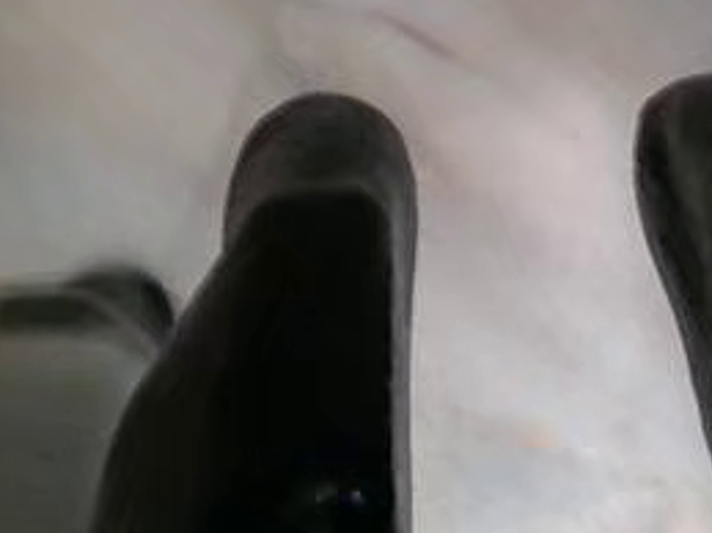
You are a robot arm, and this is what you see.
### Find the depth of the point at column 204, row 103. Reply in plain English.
61 centimetres, roughly.

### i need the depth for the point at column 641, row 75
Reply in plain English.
The camera is 63 centimetres from the point at column 641, row 75.

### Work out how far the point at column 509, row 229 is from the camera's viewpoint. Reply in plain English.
Estimated at 63 centimetres.

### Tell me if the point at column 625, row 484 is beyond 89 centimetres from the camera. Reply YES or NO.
NO

